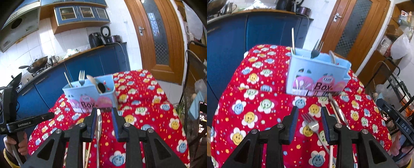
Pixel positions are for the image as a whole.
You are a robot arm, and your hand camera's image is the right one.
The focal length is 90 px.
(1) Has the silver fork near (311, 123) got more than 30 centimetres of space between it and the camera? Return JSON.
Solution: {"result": false}
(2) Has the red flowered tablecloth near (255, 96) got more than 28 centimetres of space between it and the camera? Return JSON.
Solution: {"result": false}
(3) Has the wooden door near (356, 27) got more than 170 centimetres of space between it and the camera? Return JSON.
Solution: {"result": false}
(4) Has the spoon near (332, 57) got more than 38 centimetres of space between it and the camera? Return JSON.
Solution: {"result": false}
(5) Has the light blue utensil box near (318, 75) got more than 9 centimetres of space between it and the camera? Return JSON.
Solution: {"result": true}
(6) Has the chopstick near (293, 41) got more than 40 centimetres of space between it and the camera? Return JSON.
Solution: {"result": false}
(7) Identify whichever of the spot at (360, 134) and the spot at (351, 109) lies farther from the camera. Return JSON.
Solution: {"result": "spot at (351, 109)"}
